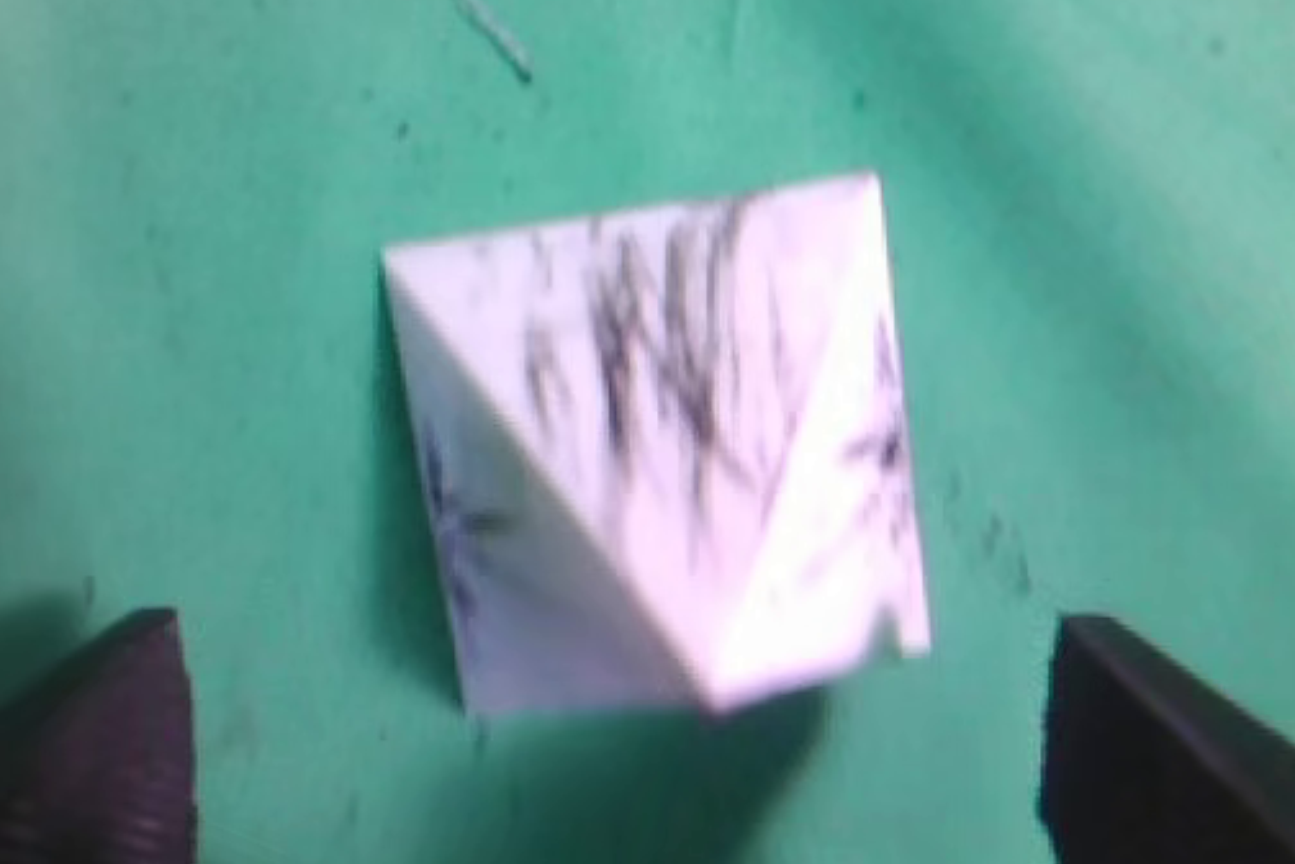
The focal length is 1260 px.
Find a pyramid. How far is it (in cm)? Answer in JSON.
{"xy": [653, 394], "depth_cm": 13.9}
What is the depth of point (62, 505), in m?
0.160
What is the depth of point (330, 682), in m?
0.167
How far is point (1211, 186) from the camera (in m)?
0.161
